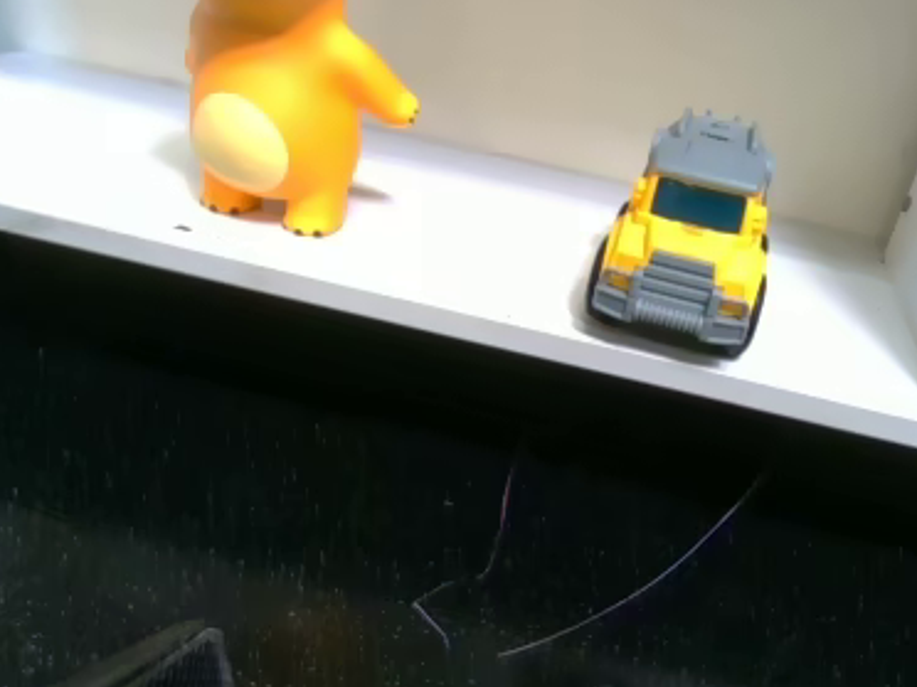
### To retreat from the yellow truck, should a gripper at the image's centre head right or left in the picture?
Left.

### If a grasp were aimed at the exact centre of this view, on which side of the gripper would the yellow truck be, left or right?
Right.

